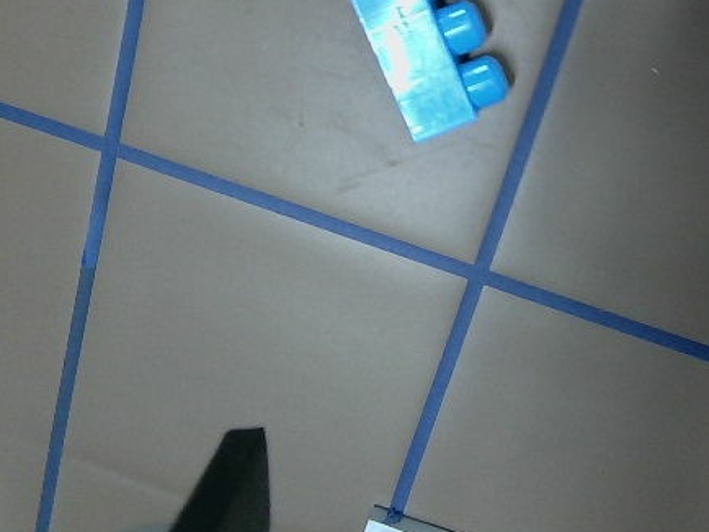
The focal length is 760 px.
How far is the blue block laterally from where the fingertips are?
It comes to 2.5 cm to the left.
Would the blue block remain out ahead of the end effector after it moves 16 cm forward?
yes
